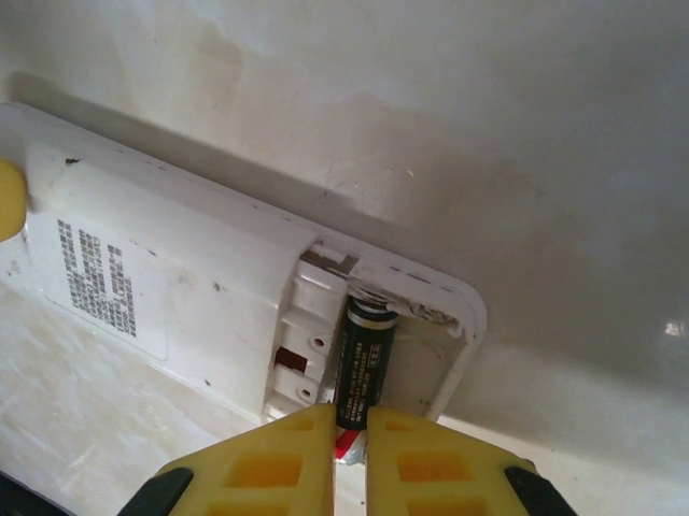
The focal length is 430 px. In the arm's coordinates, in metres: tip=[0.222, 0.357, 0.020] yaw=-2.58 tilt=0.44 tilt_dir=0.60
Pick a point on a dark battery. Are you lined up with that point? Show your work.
Dark battery: pixel (367, 333)
Going straight down, the gripper lands at: (367, 388)
Error right in the picture ~ 0.004 m
Error up in the picture ~ 0.026 m
Picture right, in the arm's axes = (cos(yaw), sin(yaw)) = (cos(-2.58), sin(-2.58)) = (-0.846, -0.533)
Picture up, in the arm's axes = (-sin(yaw), cos(yaw)) = (0.533, -0.846)
Move = error right * picture right + error up * picture up = 0.004 * (-0.846, -0.533) + 0.026 * (0.533, -0.846) = (0.010, -0.024) m
New position = tip + move = (0.222, 0.357) + (0.010, -0.024) = (0.232, 0.333) m
Distance to move = sqrt(0.010**2 + (-0.024)**2) = 0.026 m
Lined up (within 0.02 m)? 0.026 >= 0.02, so no
